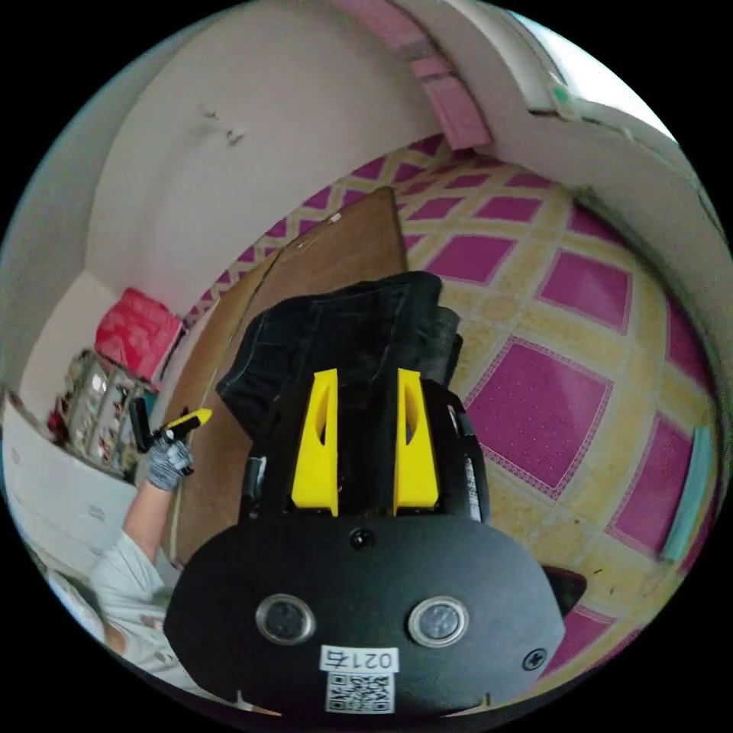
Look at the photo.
What's the z-distance of the spot at (429, 279) from the camera, in millimetres? Leave out the unit. Answer: 378
Figure out whether the spot at (421, 362) or the spot at (281, 351) is nearer the camera. Answer: spot at (421, 362)
how far away is the spot at (432, 324) from the camera in this shot
[millimetres] Leave out the unit. Answer: 340
farther from camera: the spot at (378, 318) or the spot at (298, 323)? Answer: spot at (298, 323)
How much distance lies between the spot at (378, 318) and the spot at (281, 351), point to point, in millimetres? Leave out the unit. Answer: 261
What's the depth to the spot at (360, 291), in millimetres? Leave out the unit. Answer: 451
